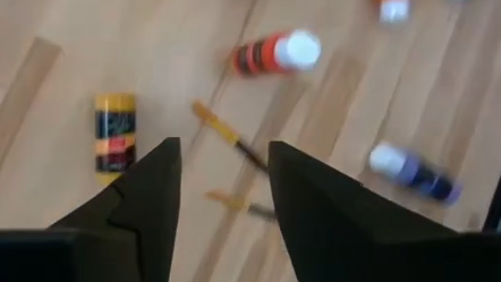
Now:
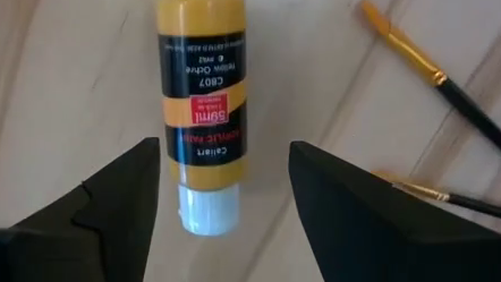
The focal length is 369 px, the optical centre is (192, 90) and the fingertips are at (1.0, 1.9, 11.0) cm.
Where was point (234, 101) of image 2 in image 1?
[128, 142]
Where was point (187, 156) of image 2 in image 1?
[106, 168]
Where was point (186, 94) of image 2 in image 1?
[106, 137]
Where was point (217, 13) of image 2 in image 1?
[122, 100]
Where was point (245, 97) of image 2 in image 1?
[134, 143]
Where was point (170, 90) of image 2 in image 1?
[99, 135]
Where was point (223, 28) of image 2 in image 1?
[125, 107]
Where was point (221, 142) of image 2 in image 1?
[122, 161]
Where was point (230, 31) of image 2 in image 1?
[128, 109]
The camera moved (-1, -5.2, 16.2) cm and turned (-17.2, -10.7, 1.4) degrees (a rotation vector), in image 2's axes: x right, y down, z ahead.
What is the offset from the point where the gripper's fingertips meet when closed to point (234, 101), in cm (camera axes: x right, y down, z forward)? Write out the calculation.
Same point in image 1: (128, 142)
Lens distortion: small
With the camera's turn undone = (128, 142) rotated by (17.2, 10.7, -1.4) degrees = (198, 31)
Parallax in y = 31 - 101 = -70 px
Pixels from centre = 31 - 90 = -59 px
Depth = (focal length * move down - pixels from centre * move ahead) / parallax = (369 * (-5.2) - (-59) * 16.2) / (-70) = (-1918.8 - (-955.8)) / (-70) = -963 / (-70) = 13.8 cm
Right of the camera = (x - centre x) * depth / focal length = (234 - 192) * 13.8 / 369 = 1.6 cm
Down from the camera = (y - centre y) * depth / focal length = (101 - 90) * 13.8 / 369 = 0.4 cm
From the fingertips = (right, down, depth) - fingertips = (1.6, 0.4, 13.8) - (1.0, 1.9, 11.0) = (0.6, -1.5, 2.8) cm
Between the fingers? no
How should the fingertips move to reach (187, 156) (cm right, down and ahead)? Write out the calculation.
Same point in image 1: (106, 168)
Lens distortion: small
With the camera's turn undone = (106, 168) rotated by (17.2, 10.7, -1.4) degrees = (178, 56)
Parallax in y = 56 - 156 = -100 px
Pixels from centre = 56 - 90 = -34 px
Depth = (focal length * move down - pixels from centre * move ahead) / parallax = (369 * (-5.2) - (-34) * 16.2) / (-100) = (-1918.8 - (-550.8)) / (-100) = -1368 / (-100) = 13.7 cm
Right of the camera = (x - centre x) * depth / focal length = (187 - 192) * 13.7 / 369 = -0.2 cm
Down from the camera = (y - centre y) * depth / focal length = (156 - 90) * 13.7 / 369 = 2.5 cm
From the fingertips = (right, down, depth) - fingertips = (-0.2, 2.5, 13.7) - (1.0, 1.9, 11.0) = (-1.2, 0.6, 2.7) cm
Between the fingers? no
